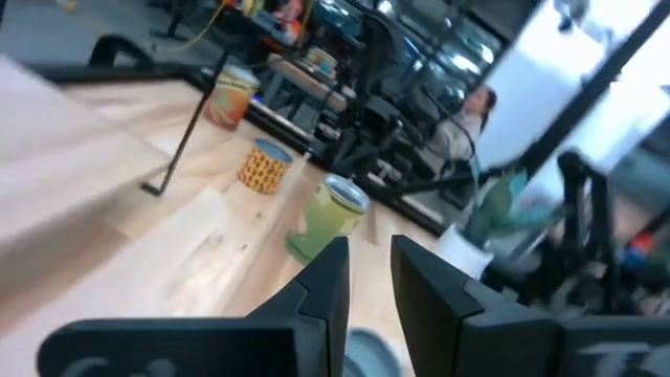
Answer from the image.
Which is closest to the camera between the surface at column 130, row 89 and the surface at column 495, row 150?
the surface at column 130, row 89

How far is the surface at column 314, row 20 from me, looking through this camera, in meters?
3.79 m

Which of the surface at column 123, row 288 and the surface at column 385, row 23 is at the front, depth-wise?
the surface at column 123, row 288

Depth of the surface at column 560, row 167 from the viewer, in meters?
0.79 m

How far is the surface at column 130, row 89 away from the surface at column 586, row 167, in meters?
0.93 m

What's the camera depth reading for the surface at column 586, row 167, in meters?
0.76 m

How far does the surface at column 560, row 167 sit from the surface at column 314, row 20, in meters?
3.62 m

